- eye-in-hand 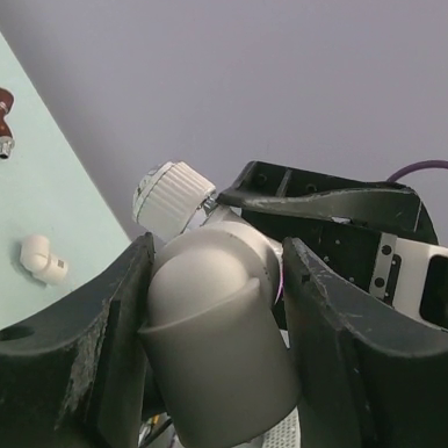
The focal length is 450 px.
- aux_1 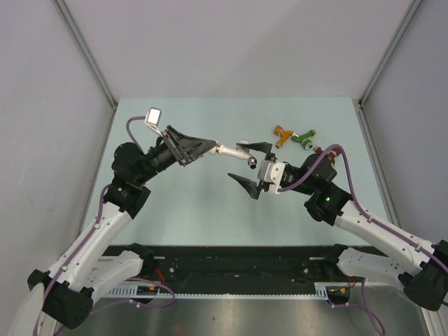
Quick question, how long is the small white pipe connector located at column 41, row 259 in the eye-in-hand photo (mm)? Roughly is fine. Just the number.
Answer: 72
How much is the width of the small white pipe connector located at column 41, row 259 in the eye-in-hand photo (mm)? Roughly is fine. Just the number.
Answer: 36
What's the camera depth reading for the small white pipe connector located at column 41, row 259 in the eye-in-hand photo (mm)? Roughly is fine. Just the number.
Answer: 576
